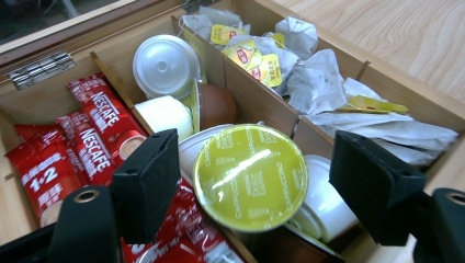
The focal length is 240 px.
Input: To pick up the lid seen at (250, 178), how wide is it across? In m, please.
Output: about 0.051 meters
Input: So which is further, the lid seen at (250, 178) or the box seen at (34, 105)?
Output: the box
